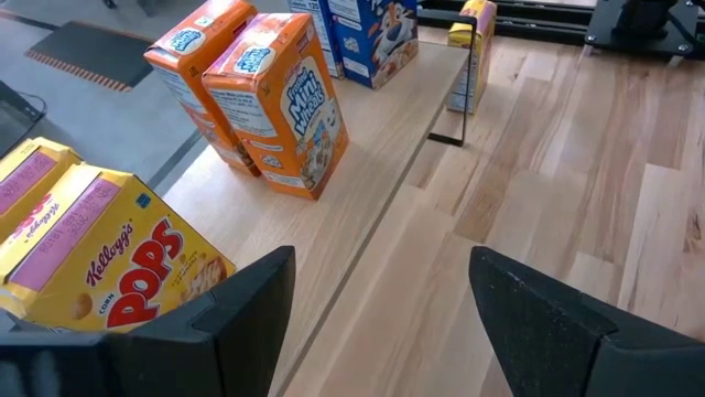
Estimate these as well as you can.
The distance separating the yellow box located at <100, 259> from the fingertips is 15.4 centimeters.
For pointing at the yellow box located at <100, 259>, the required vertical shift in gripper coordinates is down.
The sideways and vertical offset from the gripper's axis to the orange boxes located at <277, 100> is 5.9 centimeters left and 3.9 centimeters up.
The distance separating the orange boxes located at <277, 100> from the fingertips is 14.9 centimeters.
